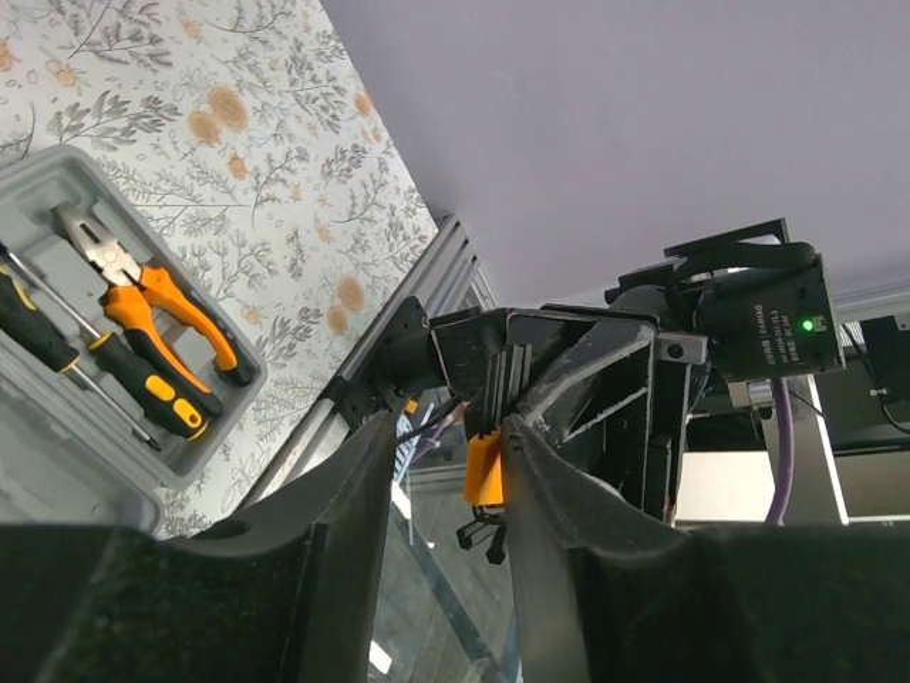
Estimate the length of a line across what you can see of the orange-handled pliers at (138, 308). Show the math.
Real size ≈ 4.5 cm
Endpoints: (122, 326), (170, 275)
Apparent size = √((170 - 122)² + (326 - 275)²) = 70 px
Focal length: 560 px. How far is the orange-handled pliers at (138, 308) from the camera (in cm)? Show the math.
Distance from the camera = focal length × real size / apparent size = 560 × 4.5 / 70 = 36.0 cm
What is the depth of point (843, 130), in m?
0.634
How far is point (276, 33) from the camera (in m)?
0.559
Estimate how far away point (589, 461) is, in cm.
21.6
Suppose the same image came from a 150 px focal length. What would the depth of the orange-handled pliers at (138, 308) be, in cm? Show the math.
Distance from the camera = focal length × real size / apparent size = 150 × 4.5 / 70 = 9.6 cm
